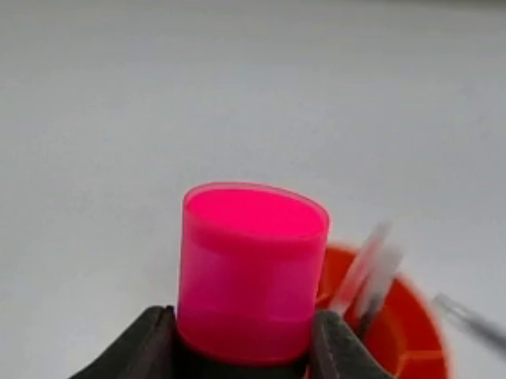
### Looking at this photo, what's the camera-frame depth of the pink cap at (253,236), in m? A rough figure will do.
0.12 meters

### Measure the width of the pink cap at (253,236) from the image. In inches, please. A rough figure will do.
1 inch

